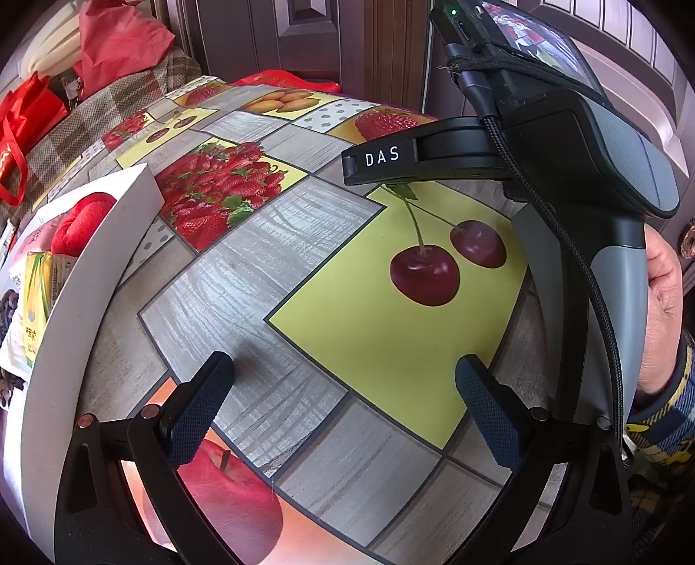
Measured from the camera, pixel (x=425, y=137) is 3.3 inches away.
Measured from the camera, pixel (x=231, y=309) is 5.1 inches away.
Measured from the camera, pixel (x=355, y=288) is 5.3 inches away.
